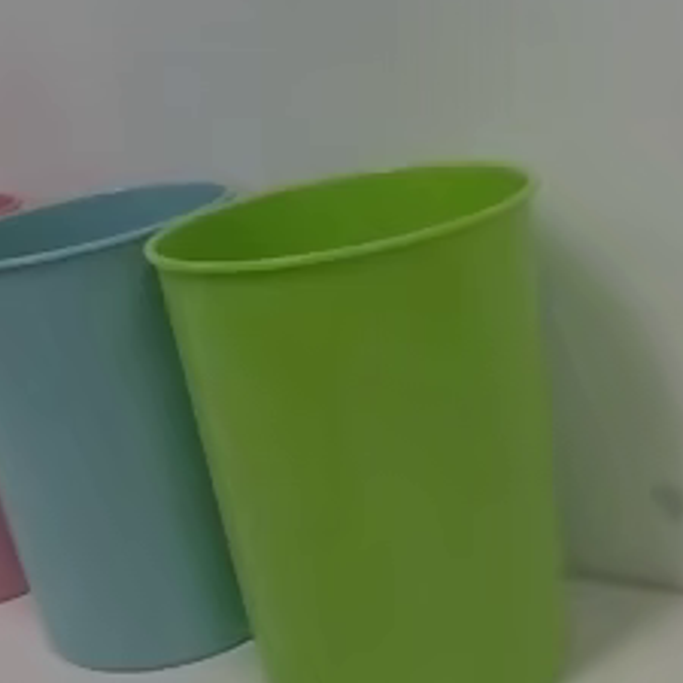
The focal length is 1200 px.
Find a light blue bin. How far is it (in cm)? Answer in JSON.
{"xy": [65, 356], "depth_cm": 55.2}
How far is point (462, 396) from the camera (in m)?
0.464
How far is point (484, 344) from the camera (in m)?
0.461
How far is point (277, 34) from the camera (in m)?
0.601
